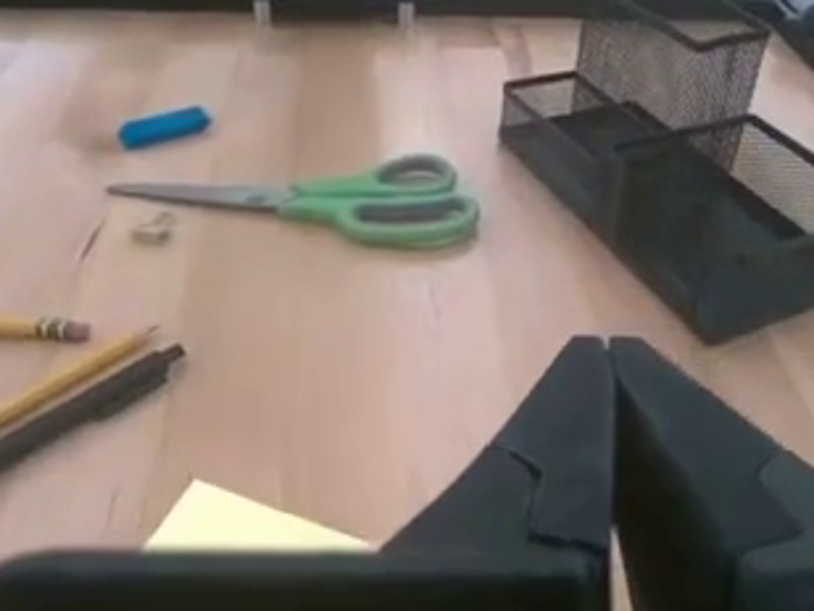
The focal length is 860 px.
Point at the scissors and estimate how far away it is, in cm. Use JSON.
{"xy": [391, 206], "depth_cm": 44.9}
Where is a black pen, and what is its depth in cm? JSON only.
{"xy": [117, 393], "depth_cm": 33.7}
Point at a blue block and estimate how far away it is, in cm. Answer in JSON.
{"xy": [151, 130], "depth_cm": 49.3}
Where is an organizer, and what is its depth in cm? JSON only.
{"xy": [736, 222], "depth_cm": 47.9}
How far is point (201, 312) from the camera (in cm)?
38.5
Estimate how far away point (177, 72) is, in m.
0.563
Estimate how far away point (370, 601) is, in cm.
3.4
